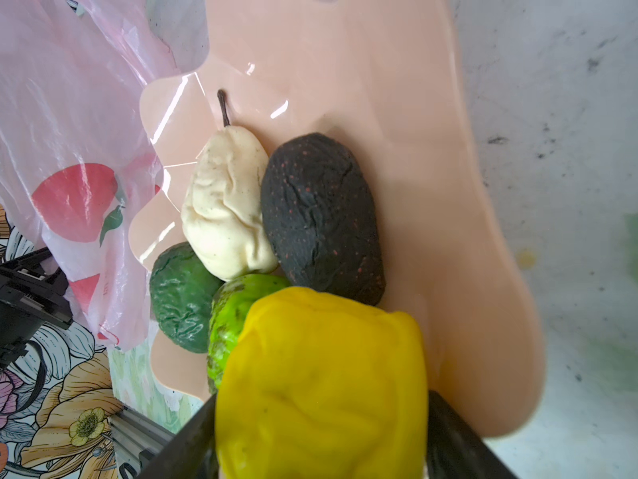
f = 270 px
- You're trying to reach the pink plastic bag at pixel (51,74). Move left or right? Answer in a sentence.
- For alignment with the pink plastic bag at pixel (51,74), the direction of travel is left.
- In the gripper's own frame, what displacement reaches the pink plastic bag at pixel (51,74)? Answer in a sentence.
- Using the gripper's own axes, the move from the fingertips to the pink plastic bag at pixel (51,74) is 17.2 cm to the left, 10.5 cm up and 13.1 cm forward.
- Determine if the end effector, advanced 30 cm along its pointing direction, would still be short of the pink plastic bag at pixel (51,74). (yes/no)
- no
